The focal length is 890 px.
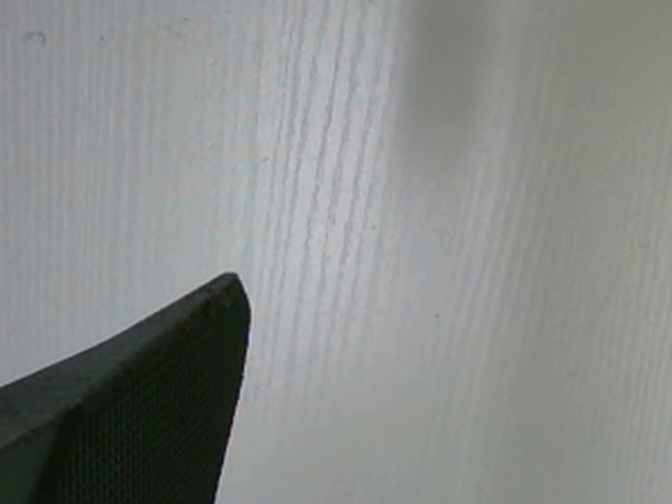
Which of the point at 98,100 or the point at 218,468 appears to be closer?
the point at 218,468

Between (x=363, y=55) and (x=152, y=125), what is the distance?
71 millimetres

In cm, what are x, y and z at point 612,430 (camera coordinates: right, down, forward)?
(9.4, 6.1, 29.8)

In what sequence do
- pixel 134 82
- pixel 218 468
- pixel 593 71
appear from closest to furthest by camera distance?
pixel 218 468, pixel 593 71, pixel 134 82

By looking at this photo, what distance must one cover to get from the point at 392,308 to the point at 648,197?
0.09 meters

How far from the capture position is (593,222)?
0.910 feet

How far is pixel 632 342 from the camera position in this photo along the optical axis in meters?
0.29

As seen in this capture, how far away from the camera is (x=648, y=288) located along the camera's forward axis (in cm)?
28.1

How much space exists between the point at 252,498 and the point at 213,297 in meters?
0.20

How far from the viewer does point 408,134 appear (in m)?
0.28

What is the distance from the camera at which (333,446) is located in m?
0.32

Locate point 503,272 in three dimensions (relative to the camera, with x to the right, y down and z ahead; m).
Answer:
(0.055, 0.007, 0.287)

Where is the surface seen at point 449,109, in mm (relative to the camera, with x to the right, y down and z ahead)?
(35, -45, 274)

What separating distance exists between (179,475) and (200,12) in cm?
18.4

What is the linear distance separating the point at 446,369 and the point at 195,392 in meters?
0.18

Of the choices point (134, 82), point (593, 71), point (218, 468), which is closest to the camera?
point (218, 468)

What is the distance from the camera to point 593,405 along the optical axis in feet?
0.97

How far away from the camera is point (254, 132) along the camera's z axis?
0.29 meters

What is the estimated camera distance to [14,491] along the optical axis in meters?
0.09

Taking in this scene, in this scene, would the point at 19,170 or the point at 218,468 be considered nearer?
the point at 218,468

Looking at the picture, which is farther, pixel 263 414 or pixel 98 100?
pixel 263 414

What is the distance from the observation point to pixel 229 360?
0.15 m
